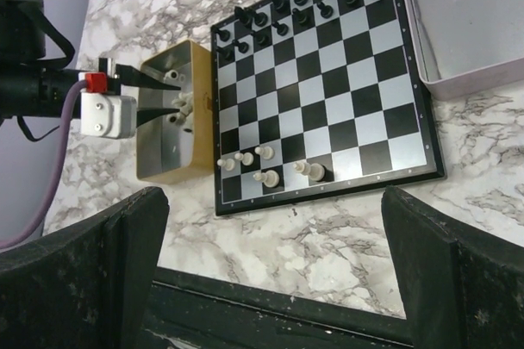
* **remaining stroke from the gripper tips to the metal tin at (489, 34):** 230 millimeters
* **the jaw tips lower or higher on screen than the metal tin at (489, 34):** lower
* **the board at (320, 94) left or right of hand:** right
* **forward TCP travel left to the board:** 241 millimeters
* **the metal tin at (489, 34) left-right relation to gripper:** right
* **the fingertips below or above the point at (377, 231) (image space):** above
